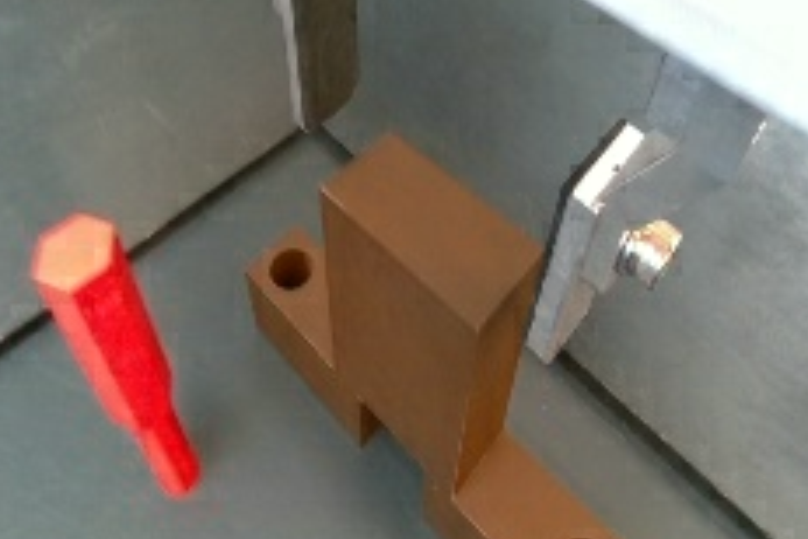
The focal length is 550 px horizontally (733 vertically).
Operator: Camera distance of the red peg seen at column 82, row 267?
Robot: 14.8 cm
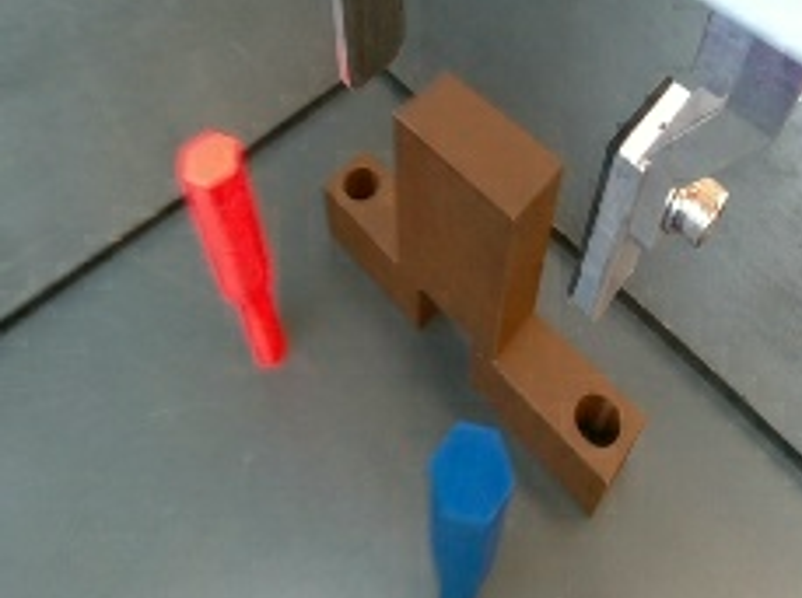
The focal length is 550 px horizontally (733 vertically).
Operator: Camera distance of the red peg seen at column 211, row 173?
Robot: 19.7 cm
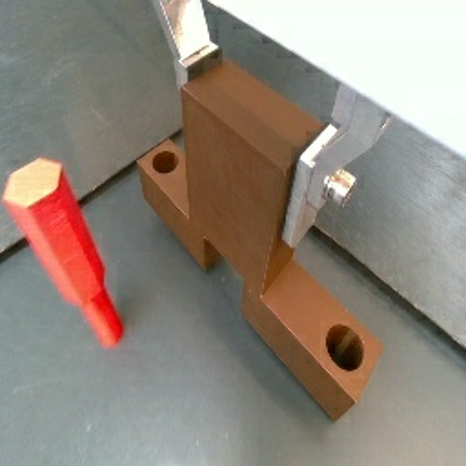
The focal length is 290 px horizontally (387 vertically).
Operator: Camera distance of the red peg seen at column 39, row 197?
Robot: 10.9 cm
